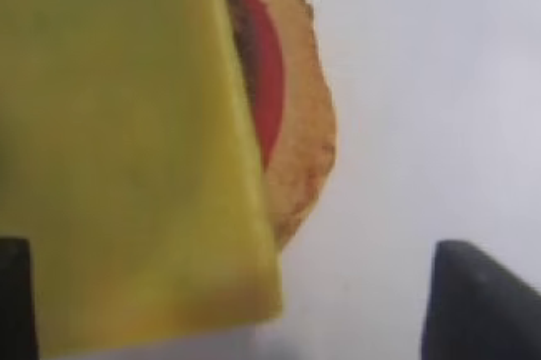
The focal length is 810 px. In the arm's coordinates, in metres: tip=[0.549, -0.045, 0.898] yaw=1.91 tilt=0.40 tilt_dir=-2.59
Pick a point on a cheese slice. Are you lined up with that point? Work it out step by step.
Cheese slice: pixel (17, 68)
Spot straight below the gripper: (239, 278)
Gap right in the picture ≈ -0.041 m
Gap up in the picture ≈ 0.037 m
Picture right, in the arm's axes = (cos(yaw), sin(yaw)) = (cos(1.91), sin(1.91)) = (-0.333, 0.943)
Picture up, in the arm's axes = (-sin(yaw), cos(yaw)) = (-0.943, -0.333)
Move = gap right · picture right + gap up · picture up = -0.041 · (-0.333, 0.943) + 0.037 · (-0.943, -0.333) = (-0.021, -0.051) m
New position = tip + move = (0.549, -0.045) + (-0.021, -0.051) = (0.528, -0.096) m
Distance to move = √((-0.021)² + (-0.051)²) = 0.055 m
Lined up (within 0.02 m)? 0.055 ≥ 0.02, so no
